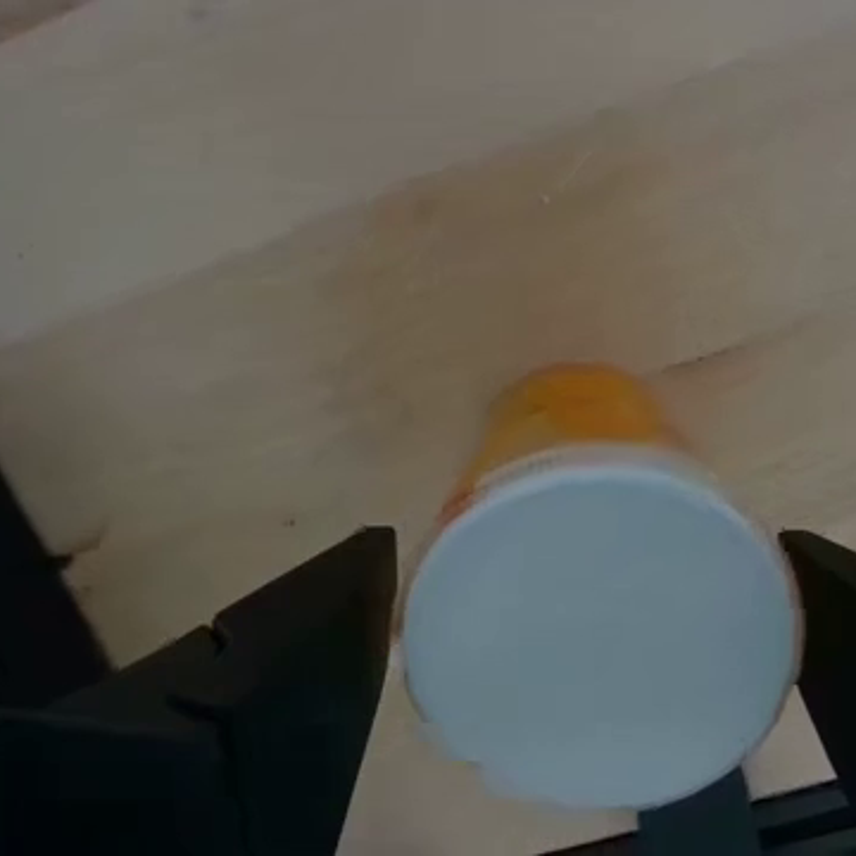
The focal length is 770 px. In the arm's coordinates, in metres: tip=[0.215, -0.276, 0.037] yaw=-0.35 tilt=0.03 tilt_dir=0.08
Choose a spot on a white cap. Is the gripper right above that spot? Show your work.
White cap: pixel (602, 628)
Spot straight below the gripper: (595, 569)
Gap right in the image ≈ -0.003 m
Gap up in the image ≈ 0.012 m, ignoring height (the point only appears below the landing spot because of the viewpoint)
Image right, in the arm's axes = (cos(yaw), sin(yaw)) = (cos(-0.35), sin(-0.35)) = (0.939, -0.343)
Image up, in the arm's axes = (-sin(yaw), cos(yaw)) = (0.343, 0.939)
Move = gap right * image right + gap up * image up = -0.003 * (0.939, -0.343) + 0.012 * (0.343, 0.939) = (0.001, 0.012) m
New position = tip + move = (0.215, -0.276) + (0.001, 0.012) = (0.216, -0.264) m
Distance to move = sqrt(0.001^2 + 0.012^2) = 0.012 m
Lined up (within 0.02 m)? 0.012 < 0.02, so yes
